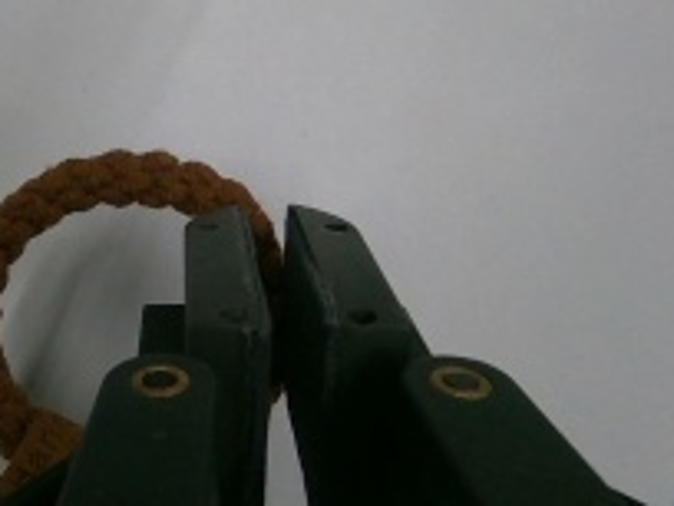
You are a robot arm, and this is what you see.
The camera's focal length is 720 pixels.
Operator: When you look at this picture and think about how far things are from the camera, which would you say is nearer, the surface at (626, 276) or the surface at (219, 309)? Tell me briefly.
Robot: It's the surface at (219, 309).
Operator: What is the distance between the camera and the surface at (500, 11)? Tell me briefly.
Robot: Around 15.7 cm.
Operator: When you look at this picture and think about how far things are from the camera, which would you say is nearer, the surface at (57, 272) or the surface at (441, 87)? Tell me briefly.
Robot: The nearer one is the surface at (57, 272).
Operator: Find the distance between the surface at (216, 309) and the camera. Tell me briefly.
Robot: 7.8 cm or so.
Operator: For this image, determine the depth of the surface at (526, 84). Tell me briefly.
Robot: 15.5 cm.
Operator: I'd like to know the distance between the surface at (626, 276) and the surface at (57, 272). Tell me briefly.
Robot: Straight line: 10.8 cm.
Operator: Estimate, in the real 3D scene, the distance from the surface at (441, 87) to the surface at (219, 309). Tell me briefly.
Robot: Estimated: 8.8 cm.
